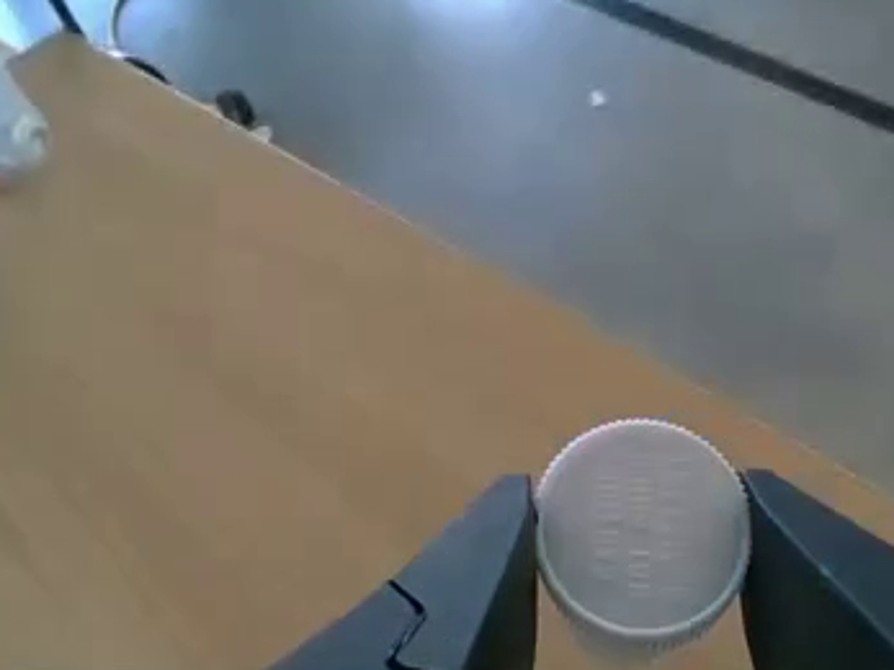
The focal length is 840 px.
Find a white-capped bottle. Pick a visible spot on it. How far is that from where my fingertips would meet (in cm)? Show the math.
Where the fingertips would meet: pixel (642, 507), depth ≈ 10.9 cm
White-capped bottle: pixel (640, 526), depth ≈ 9.7 cm
Ahead = object depth − fingertip depth = 9.7 − 10.9 = -1.2 cm
Right of the fingertips ≈ -0.1 cm
Down from the fingertips ≈ 0.0 cm
Straight-line distance = √(ahead² + right² + down²) = √((-1.2)² + (-0.1)² + 0.0²) = 1.2 cm
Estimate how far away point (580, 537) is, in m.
0.10
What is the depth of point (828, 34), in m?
1.89
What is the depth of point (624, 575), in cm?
9.5
